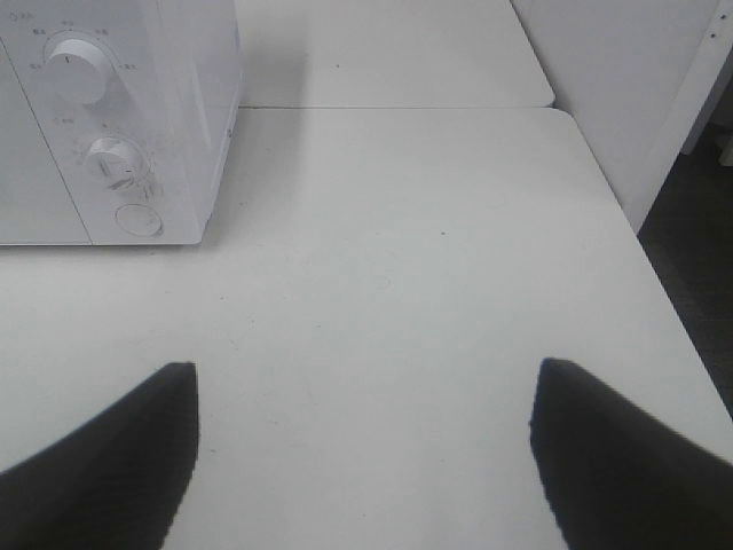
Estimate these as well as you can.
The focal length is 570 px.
Does hugging the left side of the frame give more or less clearance from the round button located at [139, 220] than hugging the right side?

less

Suppose two copies of the microwave located at [120, 92] slid sideways at the same speed in opposite directions. Which way, right or left, is the one that exits the photo first going?

left

